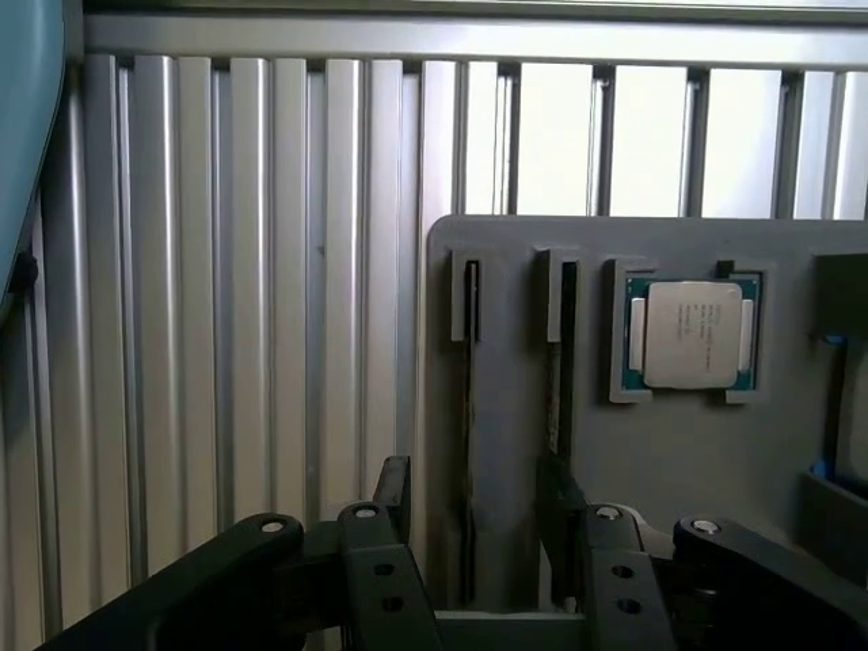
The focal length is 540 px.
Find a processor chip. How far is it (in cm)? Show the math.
Pixel: (695, 346)
Edges: (693, 281), (693, 388)
Span in the image = 388 - 281 = 107 px
Physical span ~ 4.2 cm
Depth = focal length * physical span / span in the image = 540 * 4.2 / 107 = 21.2 cm
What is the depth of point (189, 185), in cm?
22.5
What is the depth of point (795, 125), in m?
0.224
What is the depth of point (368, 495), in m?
0.235
